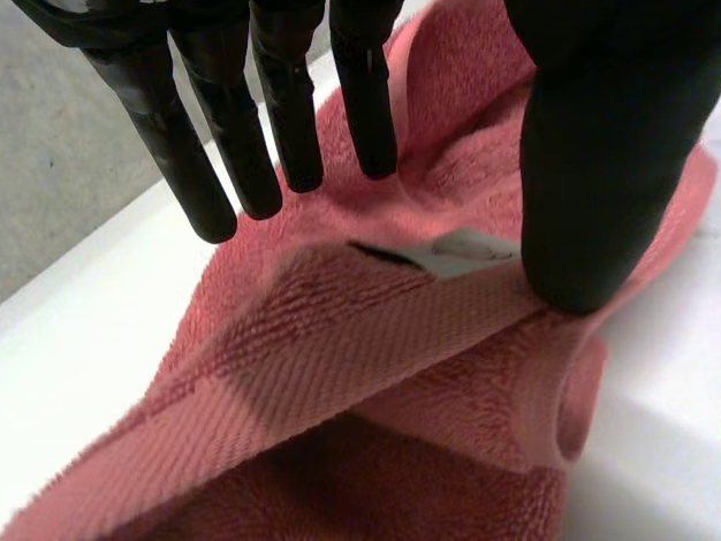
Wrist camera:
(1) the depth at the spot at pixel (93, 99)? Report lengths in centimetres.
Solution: 61.3 cm
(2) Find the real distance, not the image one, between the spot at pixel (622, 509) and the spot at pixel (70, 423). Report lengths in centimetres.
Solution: 33.2 cm
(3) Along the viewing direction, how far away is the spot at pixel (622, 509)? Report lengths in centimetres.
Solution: 16.4 cm
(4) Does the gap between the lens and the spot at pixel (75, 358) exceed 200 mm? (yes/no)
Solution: yes
